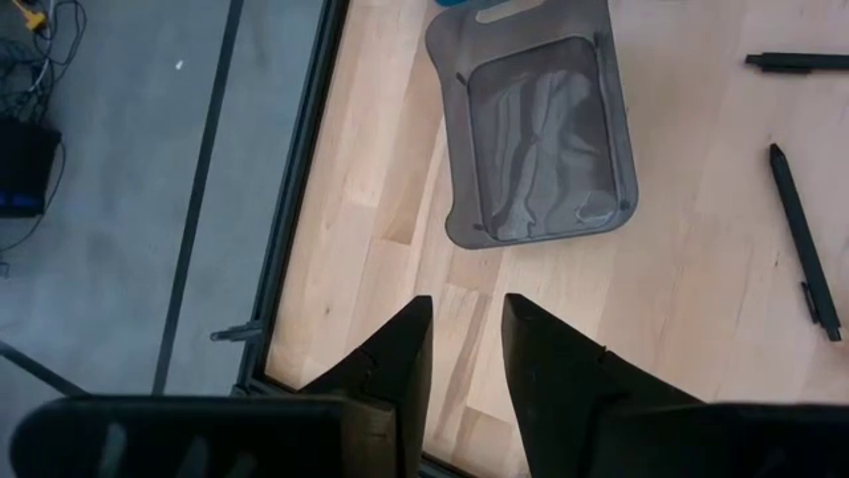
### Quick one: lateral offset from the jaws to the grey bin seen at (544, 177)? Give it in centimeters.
right by 9.4

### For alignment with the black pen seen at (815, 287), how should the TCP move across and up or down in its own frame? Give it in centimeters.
right by 26.5, down by 7.8

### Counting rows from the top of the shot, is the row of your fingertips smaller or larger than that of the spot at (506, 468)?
smaller

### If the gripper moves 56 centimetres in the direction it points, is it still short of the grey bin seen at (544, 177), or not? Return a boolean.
false

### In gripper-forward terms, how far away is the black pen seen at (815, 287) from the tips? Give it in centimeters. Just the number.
17.8

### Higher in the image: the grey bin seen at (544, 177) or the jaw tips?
the grey bin seen at (544, 177)

